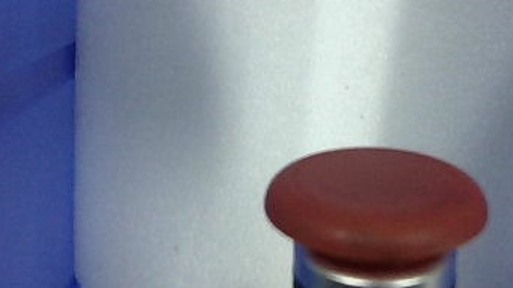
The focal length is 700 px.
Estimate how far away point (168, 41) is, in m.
0.215
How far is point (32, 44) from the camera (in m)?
0.184
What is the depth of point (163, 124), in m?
0.222
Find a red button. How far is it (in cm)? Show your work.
Location: (368, 208)
Edges: (266, 211), (486, 211)
Span in pixels = 486 − 266 = 220 px
Real span ≈ 4.0 cm
Distance = focal length × real span ÷ span in pixels = 700 × 4.0 ÷ 220 = 12.7 cm
